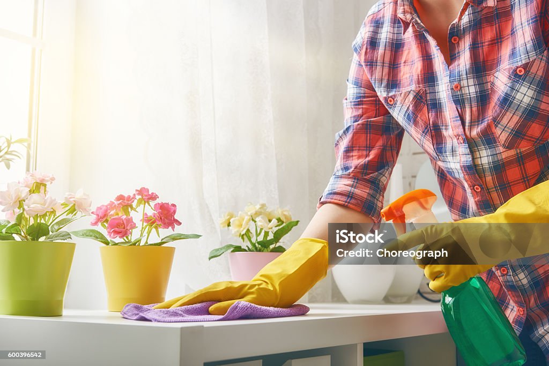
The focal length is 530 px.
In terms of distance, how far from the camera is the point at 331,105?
62.9 inches

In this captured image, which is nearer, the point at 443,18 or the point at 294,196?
the point at 443,18

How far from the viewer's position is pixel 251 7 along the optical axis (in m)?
1.41

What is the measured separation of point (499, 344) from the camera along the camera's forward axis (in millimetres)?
792

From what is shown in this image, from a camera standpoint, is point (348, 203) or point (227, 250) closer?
point (348, 203)

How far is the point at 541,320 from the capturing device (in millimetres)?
907

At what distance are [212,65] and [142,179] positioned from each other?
0.36 m

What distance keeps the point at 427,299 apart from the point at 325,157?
1.79 ft

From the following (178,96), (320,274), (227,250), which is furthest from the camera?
(178,96)

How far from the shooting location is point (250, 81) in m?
1.40

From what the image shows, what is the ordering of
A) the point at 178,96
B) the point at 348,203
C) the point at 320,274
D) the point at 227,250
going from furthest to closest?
the point at 178,96 → the point at 227,250 → the point at 348,203 → the point at 320,274

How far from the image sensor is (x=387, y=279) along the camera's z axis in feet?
4.27

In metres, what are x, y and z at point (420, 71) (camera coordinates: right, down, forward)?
(0.27, -0.21, 0.99)

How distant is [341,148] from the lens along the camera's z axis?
106cm

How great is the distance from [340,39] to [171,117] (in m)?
0.61

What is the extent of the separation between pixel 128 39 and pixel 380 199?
88 cm

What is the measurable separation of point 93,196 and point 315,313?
89 centimetres

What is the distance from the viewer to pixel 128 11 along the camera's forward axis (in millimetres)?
1504

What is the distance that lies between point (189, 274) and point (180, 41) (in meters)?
0.61

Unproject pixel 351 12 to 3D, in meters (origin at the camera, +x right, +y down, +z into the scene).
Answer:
(0.25, -0.55, 1.72)

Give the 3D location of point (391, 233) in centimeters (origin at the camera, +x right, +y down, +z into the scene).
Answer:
(31, 14, 142)

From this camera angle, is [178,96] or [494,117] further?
[178,96]

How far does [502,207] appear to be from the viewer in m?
0.75
